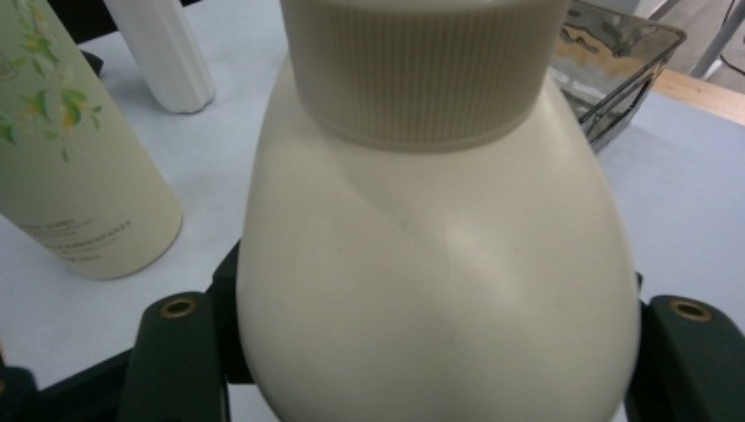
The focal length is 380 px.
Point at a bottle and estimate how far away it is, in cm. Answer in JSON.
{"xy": [151, 21], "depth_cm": 29.8}
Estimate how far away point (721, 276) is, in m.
0.229
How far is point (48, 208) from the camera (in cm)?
19.3
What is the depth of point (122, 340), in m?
0.224
